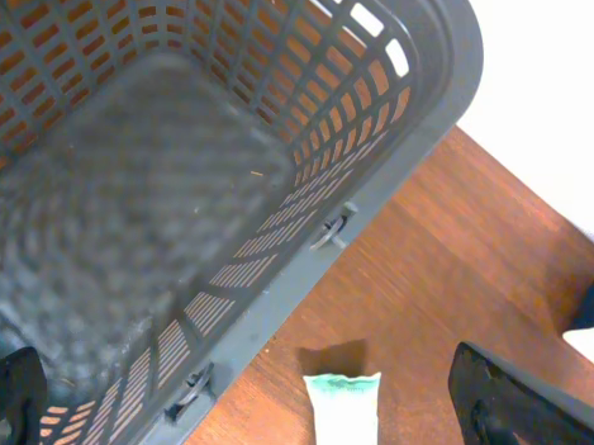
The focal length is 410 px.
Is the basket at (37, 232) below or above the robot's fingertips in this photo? The basket at (37, 232) appears above the robot's fingertips in the photo.
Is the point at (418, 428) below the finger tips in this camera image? Yes.
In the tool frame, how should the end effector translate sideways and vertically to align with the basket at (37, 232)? It's 222 mm to the left and 122 mm down in the gripper's frame.
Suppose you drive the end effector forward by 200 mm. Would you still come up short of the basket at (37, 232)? Yes
